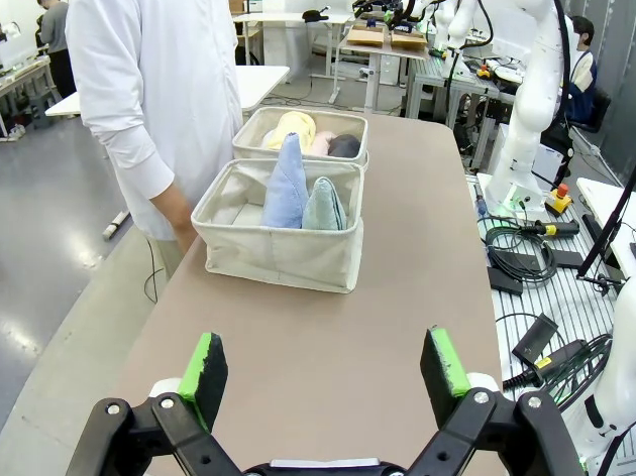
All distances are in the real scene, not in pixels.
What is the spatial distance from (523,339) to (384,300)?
0.378 metres

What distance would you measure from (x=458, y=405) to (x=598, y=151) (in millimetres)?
4458

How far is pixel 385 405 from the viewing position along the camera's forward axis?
47.9cm

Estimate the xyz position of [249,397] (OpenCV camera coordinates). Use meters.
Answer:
(-0.097, 0.229, 0.484)

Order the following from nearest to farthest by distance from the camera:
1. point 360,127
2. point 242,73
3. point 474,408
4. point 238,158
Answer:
point 474,408 < point 238,158 < point 360,127 < point 242,73

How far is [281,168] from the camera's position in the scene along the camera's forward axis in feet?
2.093

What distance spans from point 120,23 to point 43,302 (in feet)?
5.894

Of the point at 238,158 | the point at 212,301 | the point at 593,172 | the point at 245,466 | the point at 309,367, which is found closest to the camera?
the point at 245,466

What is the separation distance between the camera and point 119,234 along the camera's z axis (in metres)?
2.036

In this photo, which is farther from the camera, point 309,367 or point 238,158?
point 238,158

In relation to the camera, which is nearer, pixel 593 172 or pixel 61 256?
pixel 61 256

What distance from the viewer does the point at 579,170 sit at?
2.894 m

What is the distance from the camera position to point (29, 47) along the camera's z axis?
118.49 inches

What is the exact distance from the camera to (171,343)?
1.777ft

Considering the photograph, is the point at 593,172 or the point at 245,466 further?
the point at 593,172

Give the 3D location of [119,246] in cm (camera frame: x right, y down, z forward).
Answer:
(-118.2, 4.9, 196.1)

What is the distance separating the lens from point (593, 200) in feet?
3.381

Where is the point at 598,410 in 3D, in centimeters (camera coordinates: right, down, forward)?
(42.4, 25.9, 38.8)

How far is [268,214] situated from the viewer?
63.7 centimetres

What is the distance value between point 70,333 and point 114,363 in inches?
13.95

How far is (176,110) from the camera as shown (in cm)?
67.8

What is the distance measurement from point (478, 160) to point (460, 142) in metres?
0.282

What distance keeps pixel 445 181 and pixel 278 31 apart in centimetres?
366.7
